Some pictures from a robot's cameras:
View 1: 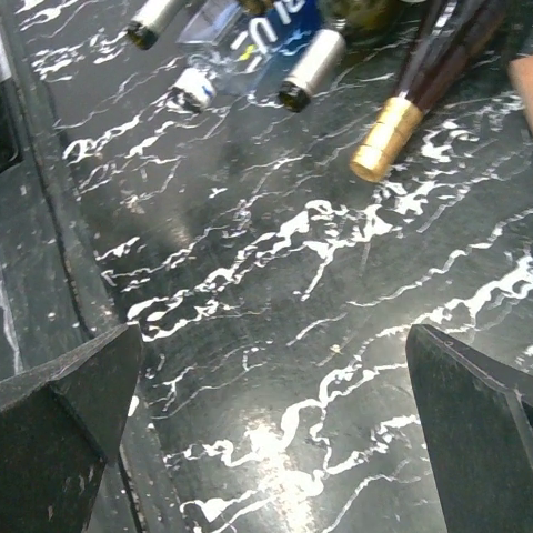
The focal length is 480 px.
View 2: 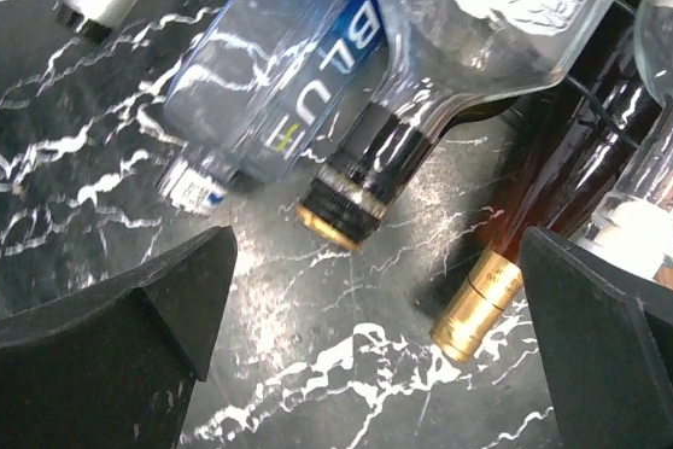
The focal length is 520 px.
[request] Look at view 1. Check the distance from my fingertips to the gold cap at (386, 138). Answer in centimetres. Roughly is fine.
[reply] About 27 centimetres.
